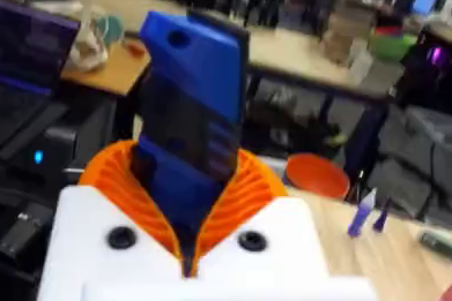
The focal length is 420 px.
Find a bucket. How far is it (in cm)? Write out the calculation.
Location: (317, 174)
Edges: (286, 164), (350, 185)
Apparent span = sqrt((350 - 286)^2 + (185 - 164)^2) = 67 px
Physical span ≈ 15.1 cm
Distance = focal length * physical span / apparent span = 420 * 15.1 / 67 = 94.7 cm
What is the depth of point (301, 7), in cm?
413.6
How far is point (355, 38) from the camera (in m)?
2.31
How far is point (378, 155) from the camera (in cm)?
204.6
